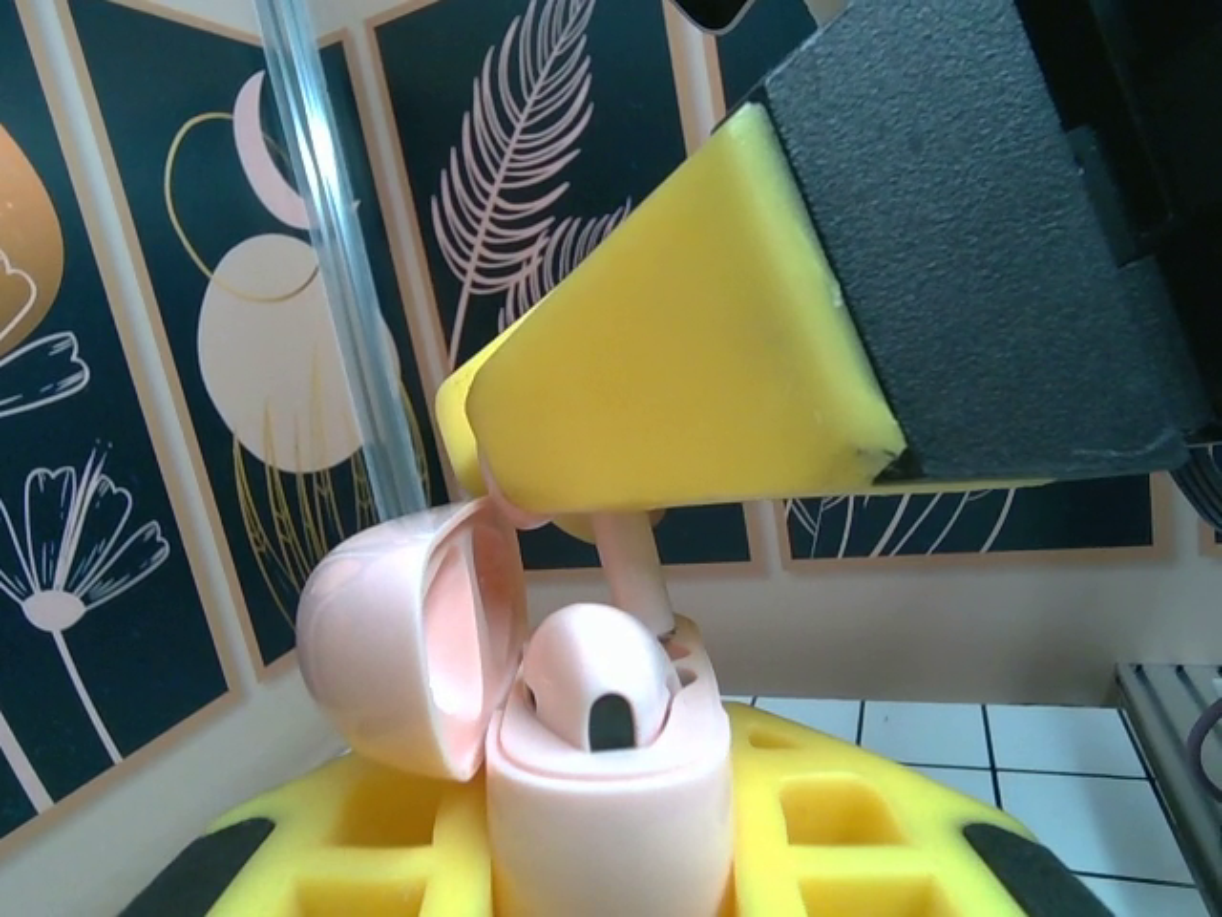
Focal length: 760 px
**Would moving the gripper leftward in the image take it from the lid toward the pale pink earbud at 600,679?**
no

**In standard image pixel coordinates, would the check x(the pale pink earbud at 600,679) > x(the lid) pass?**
yes

